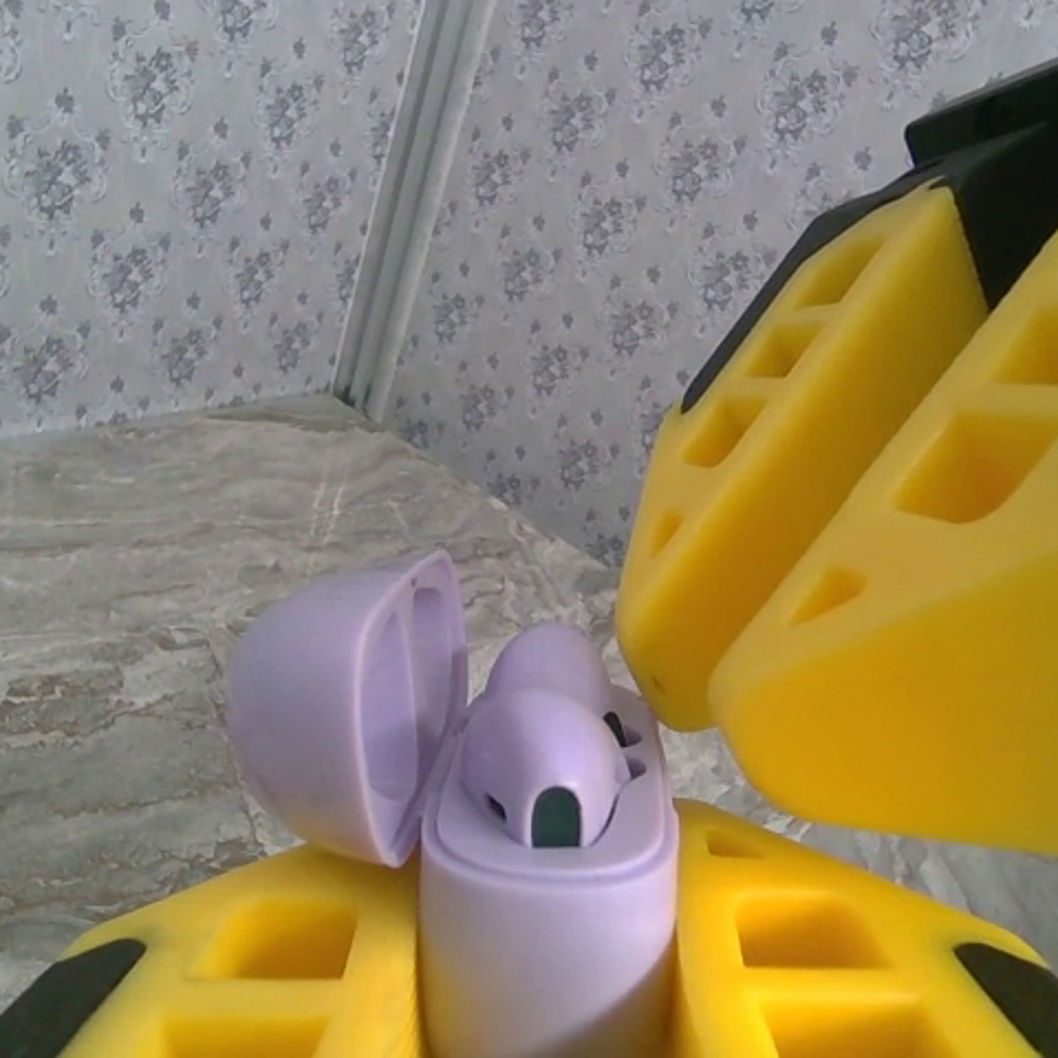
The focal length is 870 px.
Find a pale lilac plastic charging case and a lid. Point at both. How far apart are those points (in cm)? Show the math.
Pale lilac plastic charging case: pixel (545, 942), depth ≈ 6.0 cm
Lid: pixel (349, 677), depth ≈ 6.2 cm
Offset in the image plane ≈ 2.3 cm
Depth offset = 6.2 − 6.0 = 0.2 cm
Total distance = √(offset in the image plane² + depth offset²) = √(2.3² + 0.2²) = 2.3 cm
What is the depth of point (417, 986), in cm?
6.6
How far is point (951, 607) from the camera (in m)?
0.059
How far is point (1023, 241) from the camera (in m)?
0.098
